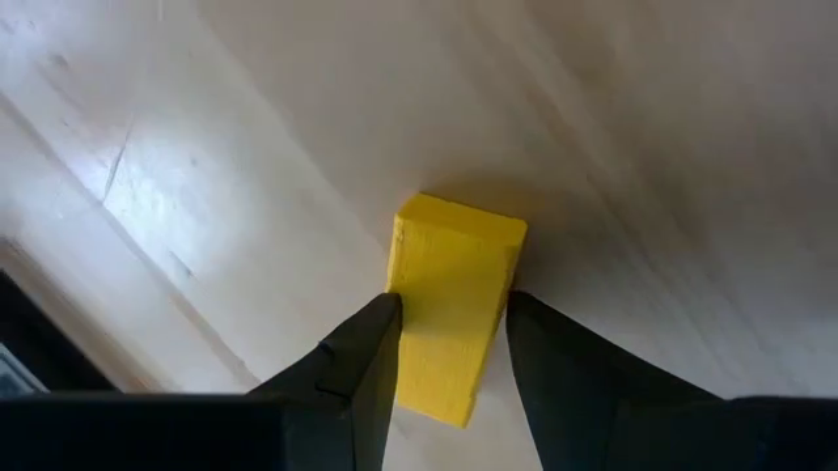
Question: What left-right and up-down translation of the end effector aligns it with the stray yellow block located at (x=453, y=305), leaving depth alone? Report lengths in mm. Roughly is fine. Count right and down as positive.
Answer: -3, -6

Question: If I'm looking through this camera, how far away is the stray yellow block located at (x=453, y=305)? Report lengths in mm. Roughly is fine.
Answer: 101

